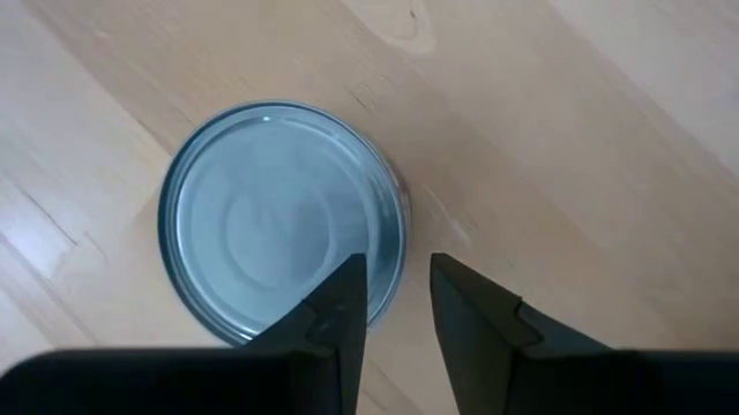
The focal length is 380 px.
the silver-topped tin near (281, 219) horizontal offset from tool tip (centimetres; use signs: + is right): -4
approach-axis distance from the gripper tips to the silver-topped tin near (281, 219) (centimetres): 3
